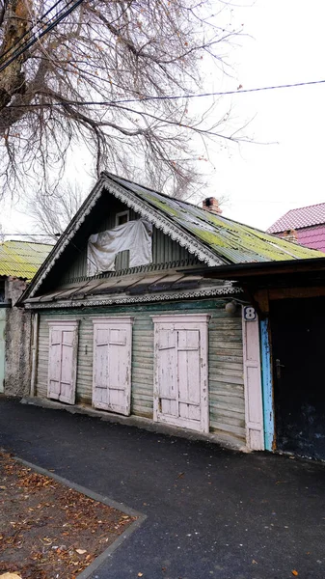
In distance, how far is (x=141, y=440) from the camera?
21.8 feet

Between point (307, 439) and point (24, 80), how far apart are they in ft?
30.9

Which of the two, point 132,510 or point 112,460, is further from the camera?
point 112,460

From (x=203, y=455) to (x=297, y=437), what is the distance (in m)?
1.56

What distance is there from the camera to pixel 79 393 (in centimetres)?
929

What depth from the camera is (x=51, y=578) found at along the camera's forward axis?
2914 millimetres

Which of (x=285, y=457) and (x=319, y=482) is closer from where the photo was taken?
(x=319, y=482)

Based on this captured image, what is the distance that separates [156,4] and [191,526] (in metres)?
8.66

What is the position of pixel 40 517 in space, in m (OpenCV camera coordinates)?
(-1.41, 2.63, 3.94)

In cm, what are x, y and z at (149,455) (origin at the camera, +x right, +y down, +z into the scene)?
(-21, 283, 583)

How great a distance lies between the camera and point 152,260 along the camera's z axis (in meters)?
8.10

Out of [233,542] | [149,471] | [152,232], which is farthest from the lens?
[152,232]

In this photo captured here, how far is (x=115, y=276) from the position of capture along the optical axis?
8.98 meters

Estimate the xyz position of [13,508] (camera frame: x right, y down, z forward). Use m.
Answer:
(-1.81, 2.67, 4.18)

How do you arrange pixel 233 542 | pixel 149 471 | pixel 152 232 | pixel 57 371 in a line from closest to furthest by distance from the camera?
1. pixel 233 542
2. pixel 149 471
3. pixel 152 232
4. pixel 57 371

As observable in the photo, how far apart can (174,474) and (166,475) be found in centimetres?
12

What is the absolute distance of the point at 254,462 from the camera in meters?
5.34

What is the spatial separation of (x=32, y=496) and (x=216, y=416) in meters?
3.37

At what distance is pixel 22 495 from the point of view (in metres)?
4.51

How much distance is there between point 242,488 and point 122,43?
8.51 meters

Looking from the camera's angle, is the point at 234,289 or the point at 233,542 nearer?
the point at 233,542

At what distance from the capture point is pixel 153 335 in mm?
7641

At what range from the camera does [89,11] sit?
278 inches
